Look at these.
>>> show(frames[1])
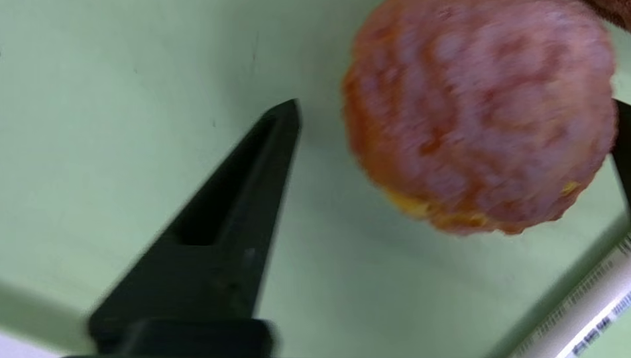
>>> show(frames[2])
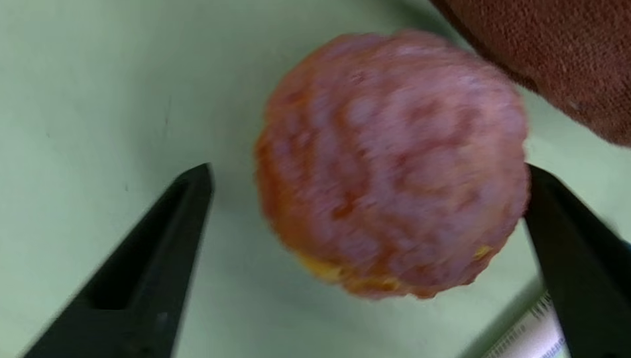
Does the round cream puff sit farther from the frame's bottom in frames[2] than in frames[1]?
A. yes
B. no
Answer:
B
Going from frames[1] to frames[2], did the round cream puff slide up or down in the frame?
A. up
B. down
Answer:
B
